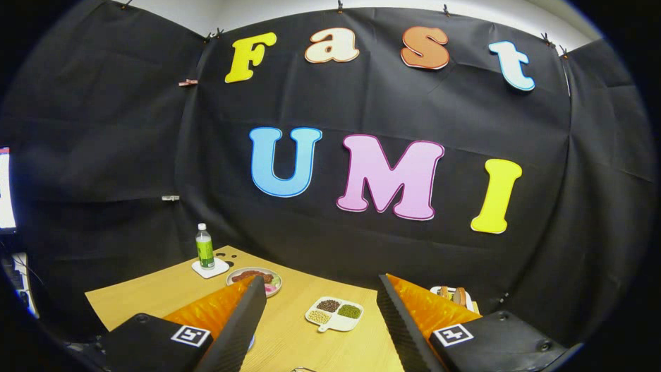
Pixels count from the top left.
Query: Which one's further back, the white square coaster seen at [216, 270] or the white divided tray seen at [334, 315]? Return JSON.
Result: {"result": "white square coaster"}
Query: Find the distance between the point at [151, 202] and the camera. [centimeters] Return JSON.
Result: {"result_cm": 95.1}
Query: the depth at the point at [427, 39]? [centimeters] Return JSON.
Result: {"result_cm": 61.7}
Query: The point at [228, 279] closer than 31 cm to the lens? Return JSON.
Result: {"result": false}
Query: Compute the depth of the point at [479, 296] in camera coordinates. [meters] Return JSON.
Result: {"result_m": 0.705}
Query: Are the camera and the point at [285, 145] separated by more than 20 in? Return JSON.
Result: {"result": true}
